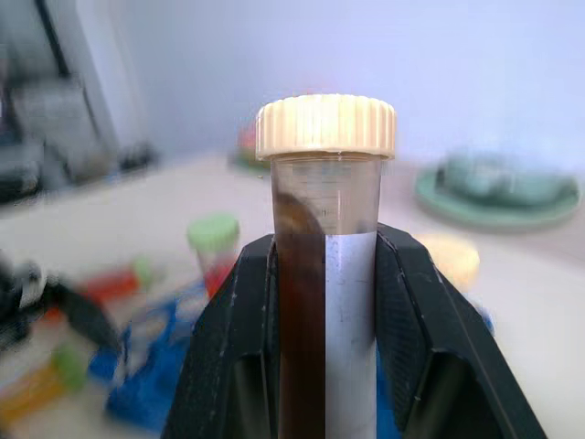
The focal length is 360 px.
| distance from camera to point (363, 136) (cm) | 7.3 |
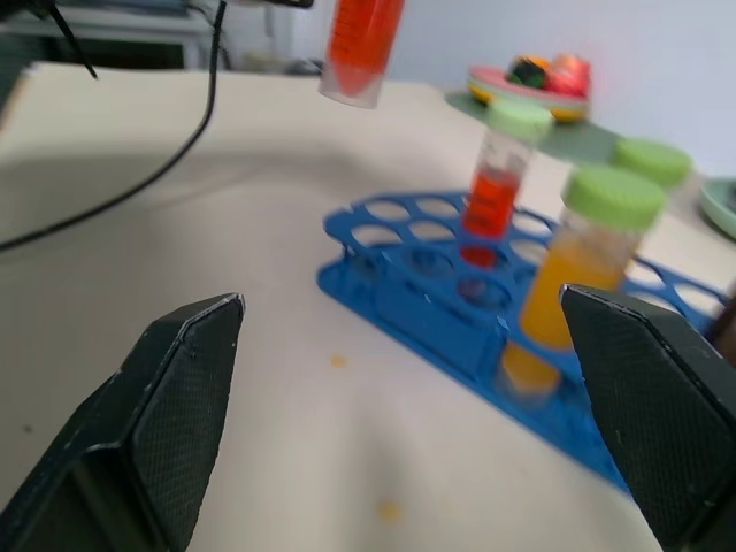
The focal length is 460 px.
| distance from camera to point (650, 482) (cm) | 7.0 |
